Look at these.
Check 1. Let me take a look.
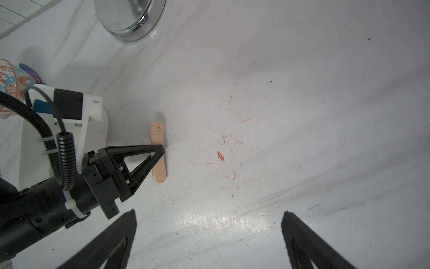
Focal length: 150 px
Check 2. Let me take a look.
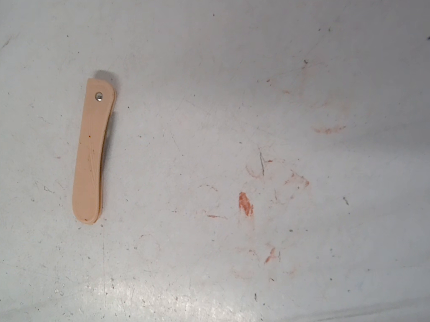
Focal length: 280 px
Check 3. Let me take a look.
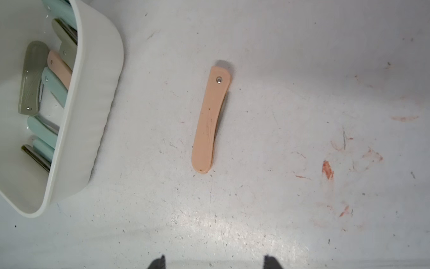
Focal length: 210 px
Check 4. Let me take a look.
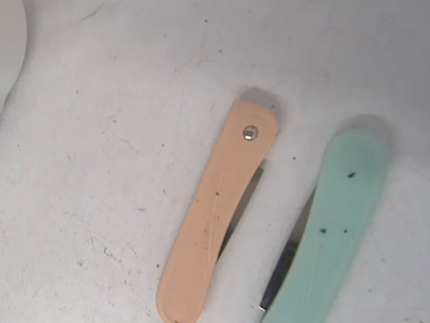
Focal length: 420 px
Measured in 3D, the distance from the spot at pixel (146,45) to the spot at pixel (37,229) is 0.105 m.
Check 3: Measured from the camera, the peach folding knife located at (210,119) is 0.209 m away.
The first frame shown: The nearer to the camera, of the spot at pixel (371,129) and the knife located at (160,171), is the spot at pixel (371,129).
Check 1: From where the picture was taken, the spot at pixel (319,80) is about 0.191 m away.
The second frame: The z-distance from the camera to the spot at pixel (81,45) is 0.197 m.
